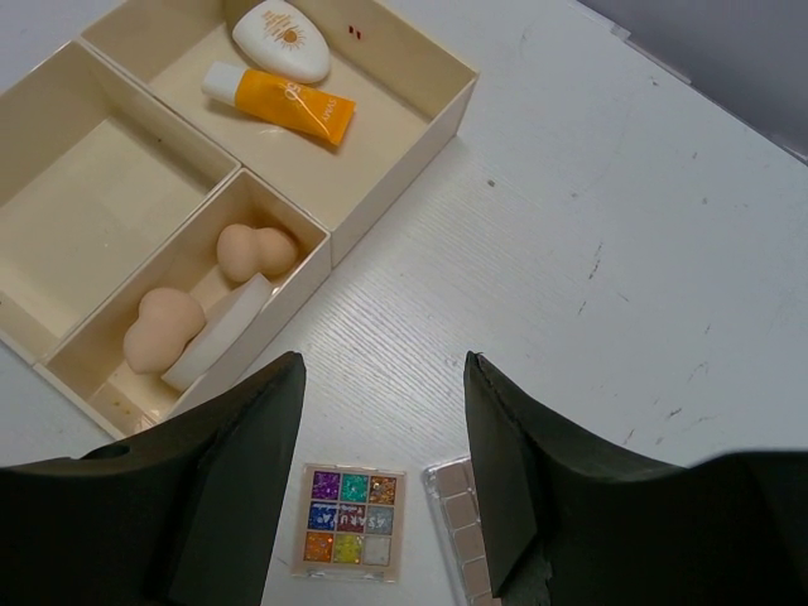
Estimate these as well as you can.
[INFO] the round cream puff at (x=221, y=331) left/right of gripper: Left
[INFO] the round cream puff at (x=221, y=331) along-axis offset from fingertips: 82 mm
